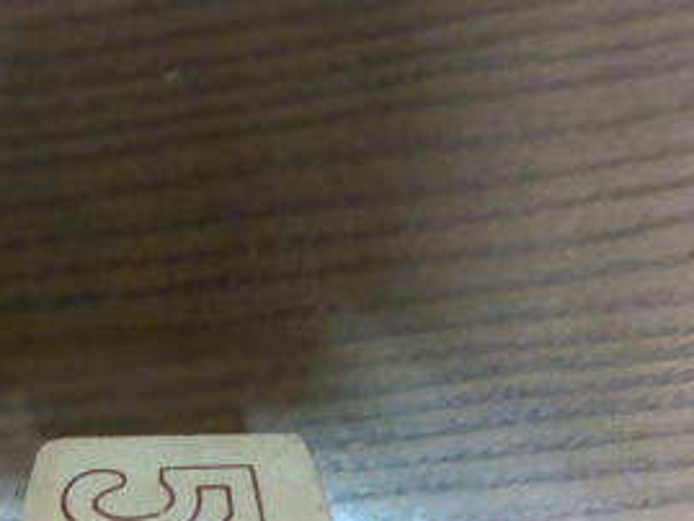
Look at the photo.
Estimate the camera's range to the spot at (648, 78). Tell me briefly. The spot at (648, 78) lies at roughly 12.5 cm from the camera.
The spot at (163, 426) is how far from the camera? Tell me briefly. The camera is separated from the spot at (163, 426) by 11.8 cm.
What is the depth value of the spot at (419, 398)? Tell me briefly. The camera is separated from the spot at (419, 398) by 12.5 cm.
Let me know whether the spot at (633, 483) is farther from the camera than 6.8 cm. yes
